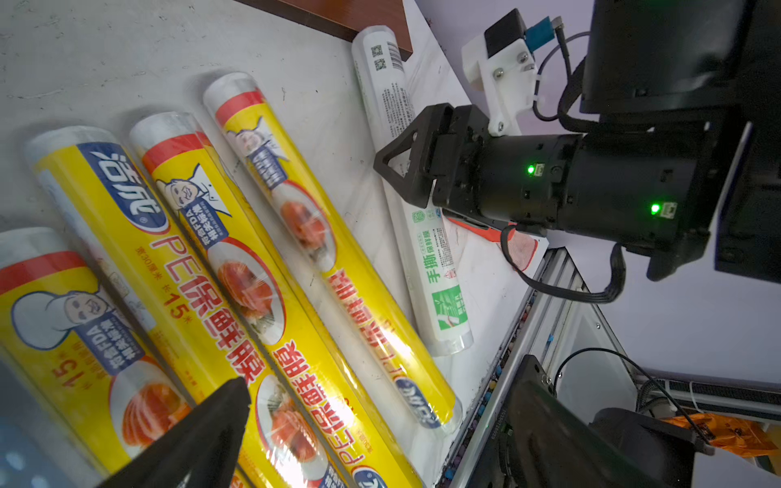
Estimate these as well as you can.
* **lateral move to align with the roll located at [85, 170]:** left 6.0 in
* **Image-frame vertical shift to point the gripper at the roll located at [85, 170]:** up
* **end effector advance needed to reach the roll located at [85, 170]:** 3.0 in
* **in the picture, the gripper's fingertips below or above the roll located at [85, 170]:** below
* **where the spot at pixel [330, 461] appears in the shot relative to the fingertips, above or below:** below
